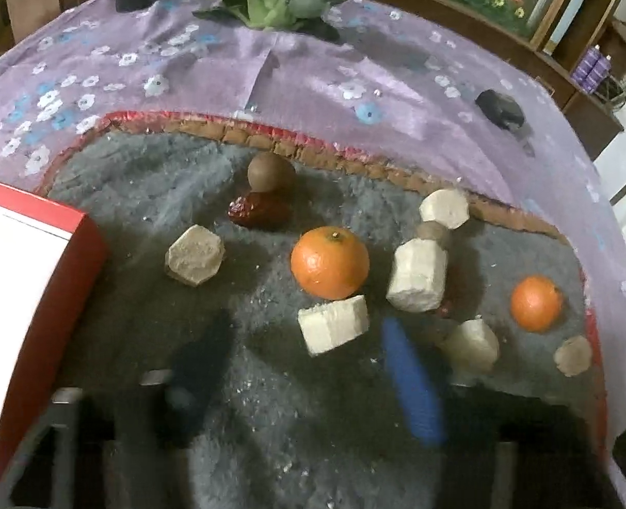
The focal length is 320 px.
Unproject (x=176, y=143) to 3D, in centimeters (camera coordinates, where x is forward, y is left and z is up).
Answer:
(16.5, 7.9, 6.4)

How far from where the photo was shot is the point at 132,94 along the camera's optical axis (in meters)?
0.194

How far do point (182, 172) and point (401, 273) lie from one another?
0.124 meters

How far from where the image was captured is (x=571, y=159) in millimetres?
307

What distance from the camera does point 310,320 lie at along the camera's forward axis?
0.391 feet

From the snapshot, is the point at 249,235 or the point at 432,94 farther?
the point at 432,94

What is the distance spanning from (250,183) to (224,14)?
0.965 ft

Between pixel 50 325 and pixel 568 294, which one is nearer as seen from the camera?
pixel 50 325

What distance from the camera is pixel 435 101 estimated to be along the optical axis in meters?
0.278

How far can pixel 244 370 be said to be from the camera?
4.80 inches

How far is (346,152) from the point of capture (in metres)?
0.190

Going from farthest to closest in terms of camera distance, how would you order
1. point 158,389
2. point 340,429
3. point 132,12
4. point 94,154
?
point 132,12 → point 94,154 → point 340,429 → point 158,389

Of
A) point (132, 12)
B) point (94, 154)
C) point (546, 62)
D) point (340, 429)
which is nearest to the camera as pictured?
point (340, 429)

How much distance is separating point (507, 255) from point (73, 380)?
0.251m

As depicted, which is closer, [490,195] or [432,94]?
[490,195]

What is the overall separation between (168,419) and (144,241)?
9.4 centimetres

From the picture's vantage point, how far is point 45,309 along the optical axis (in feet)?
0.271

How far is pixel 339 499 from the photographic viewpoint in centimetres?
10.2

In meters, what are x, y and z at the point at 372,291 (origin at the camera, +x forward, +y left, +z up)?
(0.153, -0.029, -0.018)

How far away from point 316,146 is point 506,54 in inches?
52.42

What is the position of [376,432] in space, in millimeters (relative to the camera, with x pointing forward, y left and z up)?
(121, -28, -77)

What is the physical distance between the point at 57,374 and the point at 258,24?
1.116 ft

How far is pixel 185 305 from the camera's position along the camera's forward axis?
0.128m
